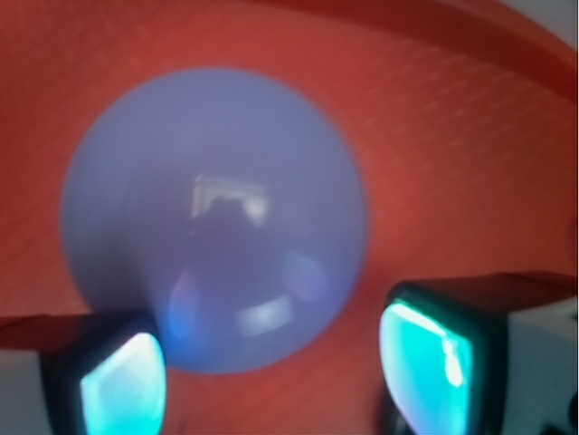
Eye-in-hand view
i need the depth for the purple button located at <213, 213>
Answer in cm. About 10.1 cm.
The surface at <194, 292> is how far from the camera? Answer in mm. Close to 101 mm.
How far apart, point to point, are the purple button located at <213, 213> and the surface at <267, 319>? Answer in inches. Looks like 1.6 in.
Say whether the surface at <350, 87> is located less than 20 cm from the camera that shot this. yes
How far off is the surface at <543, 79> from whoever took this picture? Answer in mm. That's 113 mm.
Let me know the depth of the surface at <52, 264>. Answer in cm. Approximately 9.9 cm.
